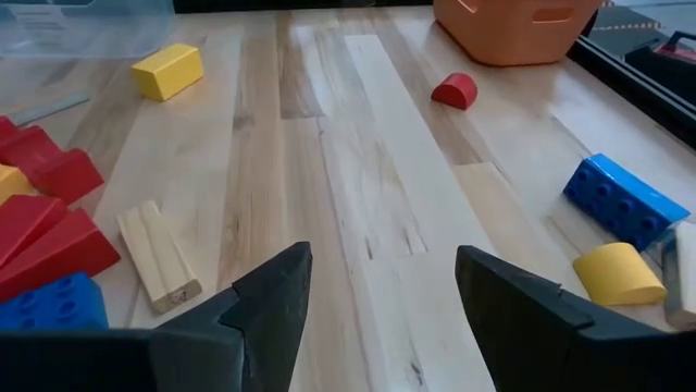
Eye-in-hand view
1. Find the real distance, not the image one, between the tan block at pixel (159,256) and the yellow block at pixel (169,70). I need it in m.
0.21 metres.
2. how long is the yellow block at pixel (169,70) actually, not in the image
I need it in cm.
7 centimetres.
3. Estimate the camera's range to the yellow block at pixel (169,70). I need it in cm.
33 centimetres.
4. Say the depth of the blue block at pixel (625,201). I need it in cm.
23 centimetres.
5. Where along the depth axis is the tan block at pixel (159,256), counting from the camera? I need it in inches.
8 inches.
